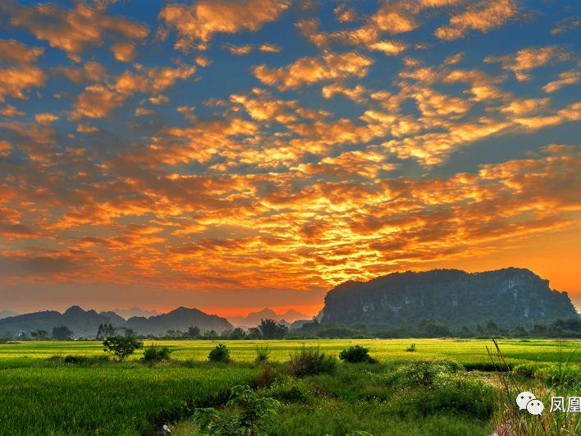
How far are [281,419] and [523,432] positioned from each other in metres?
8.01

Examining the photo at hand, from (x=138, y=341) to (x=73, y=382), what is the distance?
18.3 meters

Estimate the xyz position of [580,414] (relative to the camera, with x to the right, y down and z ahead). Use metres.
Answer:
(5.09, 3.46, 7.56)

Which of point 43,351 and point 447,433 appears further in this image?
point 43,351

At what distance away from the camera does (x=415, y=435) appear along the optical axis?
11.6m

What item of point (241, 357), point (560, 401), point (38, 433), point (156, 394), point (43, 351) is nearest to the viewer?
point (560, 401)

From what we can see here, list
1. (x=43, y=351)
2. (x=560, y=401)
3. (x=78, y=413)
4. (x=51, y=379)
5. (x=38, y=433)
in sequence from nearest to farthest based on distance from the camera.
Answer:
(x=560, y=401) < (x=38, y=433) < (x=78, y=413) < (x=51, y=379) < (x=43, y=351)

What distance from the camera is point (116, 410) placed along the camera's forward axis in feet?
48.5

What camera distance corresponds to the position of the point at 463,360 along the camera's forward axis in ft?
118

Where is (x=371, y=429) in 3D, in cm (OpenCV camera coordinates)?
(239, 630, 1265)

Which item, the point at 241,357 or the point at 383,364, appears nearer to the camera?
the point at 383,364

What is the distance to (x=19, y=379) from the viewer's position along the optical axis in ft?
70.4

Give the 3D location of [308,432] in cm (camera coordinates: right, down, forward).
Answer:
(50, 613, 1213)

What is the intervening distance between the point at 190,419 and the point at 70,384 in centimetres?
808

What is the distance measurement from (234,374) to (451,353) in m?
32.0

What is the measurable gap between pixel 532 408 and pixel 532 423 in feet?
2.98

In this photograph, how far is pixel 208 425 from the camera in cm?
728

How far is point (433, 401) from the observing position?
52.3 ft

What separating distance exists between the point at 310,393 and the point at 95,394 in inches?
353

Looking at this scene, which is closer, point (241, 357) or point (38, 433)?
point (38, 433)

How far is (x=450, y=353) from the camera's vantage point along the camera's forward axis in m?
47.4

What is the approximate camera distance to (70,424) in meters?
12.8

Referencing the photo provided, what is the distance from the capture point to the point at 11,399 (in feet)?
52.2
